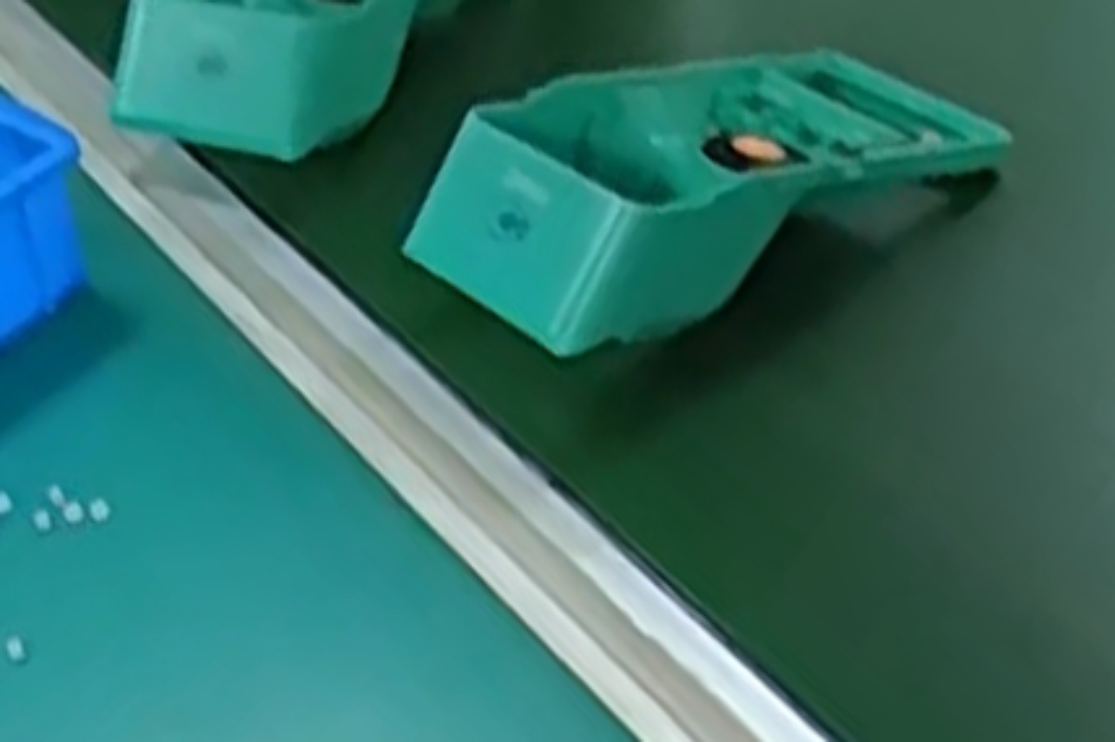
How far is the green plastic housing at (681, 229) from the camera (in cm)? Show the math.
Opposite edges: (429, 272), (949, 100)
True size ≈ 16.8 cm
Size in pixels = √((949 − 429)² + (272 − 100)²) = 548 px
Focal length ≈ 1930 px
Distance = focal length × true size ÷ size in pixels = 1930 × 16.8 ÷ 548 = 59.2 cm
